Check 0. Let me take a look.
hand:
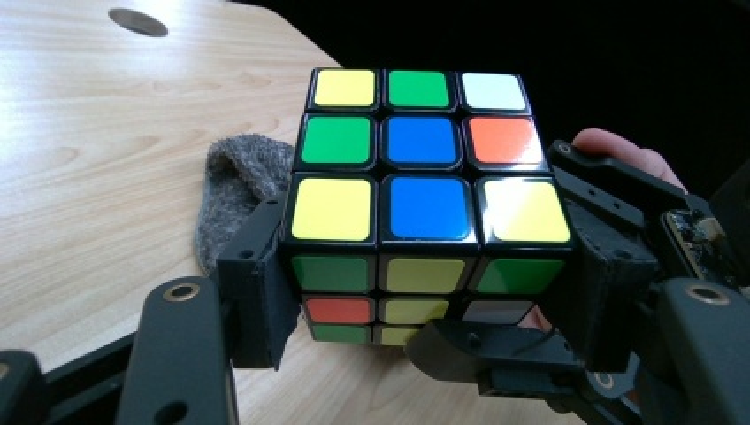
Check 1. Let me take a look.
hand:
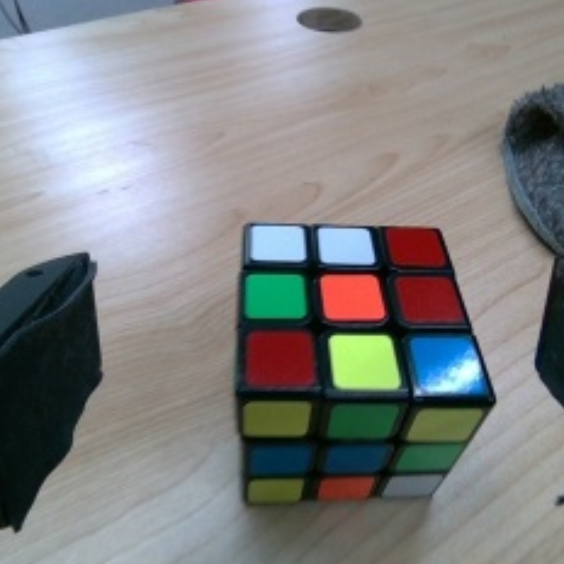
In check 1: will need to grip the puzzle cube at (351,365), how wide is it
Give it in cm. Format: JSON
{"estimate_cm": 5.5}
